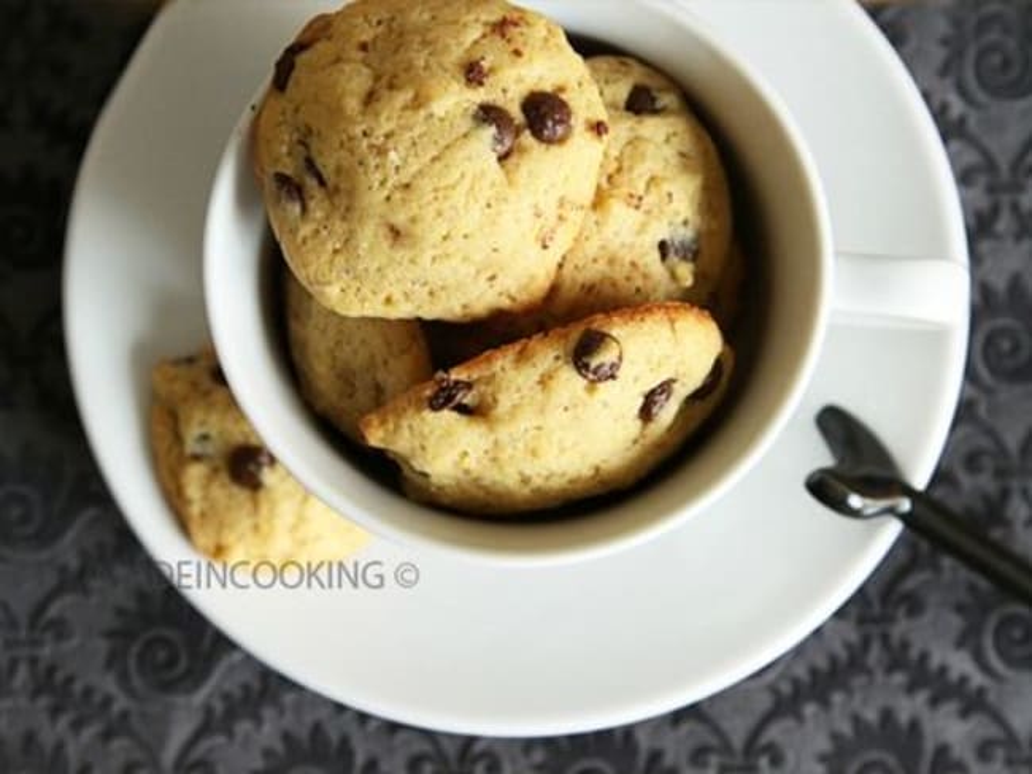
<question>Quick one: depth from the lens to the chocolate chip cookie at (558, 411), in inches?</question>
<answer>15 in, roughly.</answer>
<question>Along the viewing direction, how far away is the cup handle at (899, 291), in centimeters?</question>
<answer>Approximately 39 cm.</answer>
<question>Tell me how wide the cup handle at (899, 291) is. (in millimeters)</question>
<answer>Close to 10 mm.</answer>
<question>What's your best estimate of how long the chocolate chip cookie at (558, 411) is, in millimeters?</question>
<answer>Estimated 53 mm.</answer>
